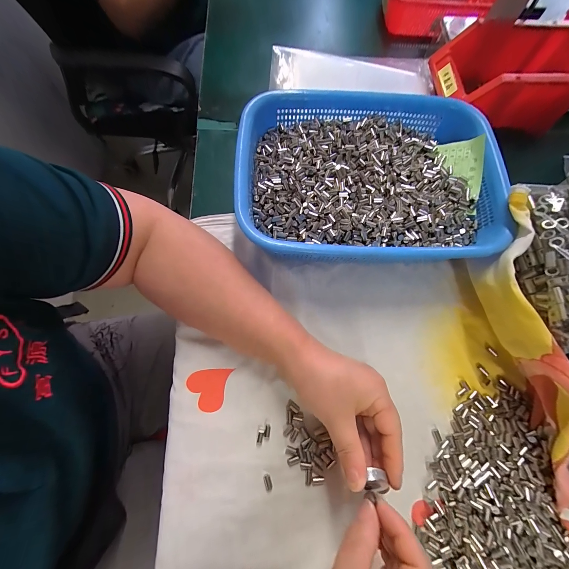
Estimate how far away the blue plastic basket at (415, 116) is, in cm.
30.5
